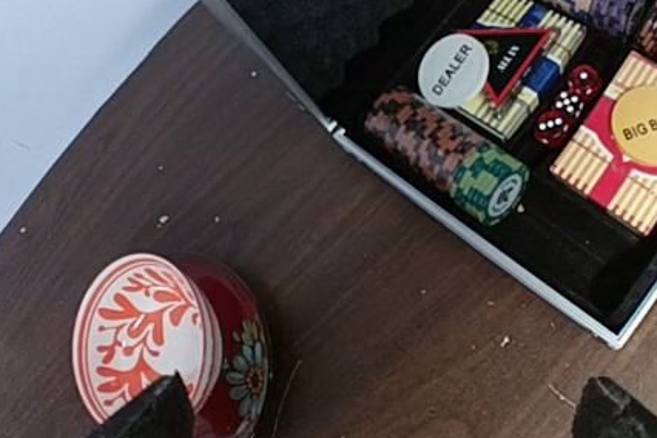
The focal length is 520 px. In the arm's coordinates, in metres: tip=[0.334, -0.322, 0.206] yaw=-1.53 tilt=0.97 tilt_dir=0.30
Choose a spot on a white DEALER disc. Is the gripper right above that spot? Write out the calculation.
White DEALER disc: pixel (454, 67)
Spot straight below the gripper: (503, 402)
Gap right in the picture ≈ -0.008 m
Gap up in the picture ≈ 0.188 m
Picture right, in the arm's axes = (cos(yaw), sin(yaw)) = (cos(-1.53), sin(-1.53)) = (0.041, -0.999)
Picture up, in the arm's axes = (-sin(yaw), cos(yaw)) = (0.999, 0.041)
Move = gap right · picture right + gap up · picture up = -0.008 · (0.041, -0.999) + 0.188 · (0.999, 0.041) = (0.187, 0.016) m
Target = tip + move = (0.334, -0.322) + (0.187, 0.016) = (0.521, -0.306) m
Distance to move = √(0.187² + 0.016²) = 0.188 m
Lined up (within 0.02 m)? 0.188 ≥ 0.02, so no
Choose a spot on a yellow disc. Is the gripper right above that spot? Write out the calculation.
Yellow disc: pixel (650, 119)
Spot straight below the gripper: (503, 402)
Gap right in the picture ≈ 0.098 m
Gap up in the picture ≈ 0.137 m
Picture right, in the arm's axes = (cos(yaw), sin(yaw)) = (cos(-1.53), sin(-1.53)) = (0.041, -0.999)
Picture up, in the arm's axes = (-sin(yaw), cos(yaw)) = (0.999, 0.041)
Move = gap right · picture right + gap up · picture up = 0.098 · (0.041, -0.999) + 0.137 · (0.999, 0.041) = (0.141, -0.092) m
Target = tip + move = (0.334, -0.322) + (0.141, -0.092) = (0.475, -0.414) m
Distance to move = √(0.141² + (-0.092)²) = 0.168 m
Lined up (within 0.02 m)? 0.168 ≥ 0.02, so no
